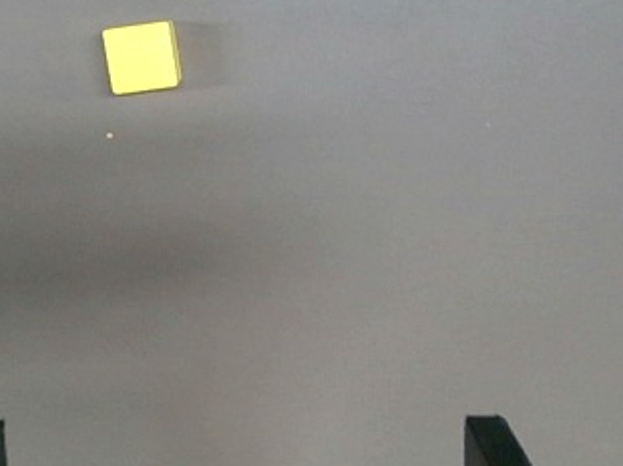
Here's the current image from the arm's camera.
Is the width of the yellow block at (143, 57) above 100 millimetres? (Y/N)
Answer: N
